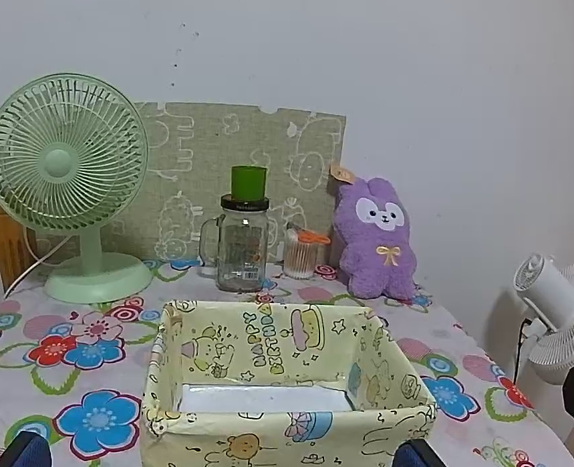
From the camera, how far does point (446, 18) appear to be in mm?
701

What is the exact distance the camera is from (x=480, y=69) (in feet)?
2.439

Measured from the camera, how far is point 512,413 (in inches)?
15.51

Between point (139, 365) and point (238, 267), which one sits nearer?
point (139, 365)

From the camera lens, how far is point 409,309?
0.635m

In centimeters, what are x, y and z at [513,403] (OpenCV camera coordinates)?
(28.4, 18.4, 41.5)

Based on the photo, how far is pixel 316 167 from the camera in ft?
2.433

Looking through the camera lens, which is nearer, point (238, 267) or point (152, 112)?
point (238, 267)

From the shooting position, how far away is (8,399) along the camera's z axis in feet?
1.027

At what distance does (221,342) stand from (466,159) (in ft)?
2.184

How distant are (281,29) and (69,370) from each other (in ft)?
2.044

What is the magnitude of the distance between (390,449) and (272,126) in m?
0.574

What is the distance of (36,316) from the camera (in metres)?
0.476

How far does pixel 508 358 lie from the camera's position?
0.967 meters

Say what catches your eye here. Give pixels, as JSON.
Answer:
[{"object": "yellow fabric box", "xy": [286, 409]}, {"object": "bench", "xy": [2, 439]}]

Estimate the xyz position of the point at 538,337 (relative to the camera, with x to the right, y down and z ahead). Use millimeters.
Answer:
(554, 188, 753)

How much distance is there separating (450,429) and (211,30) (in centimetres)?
67.3

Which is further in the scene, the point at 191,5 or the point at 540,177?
the point at 540,177
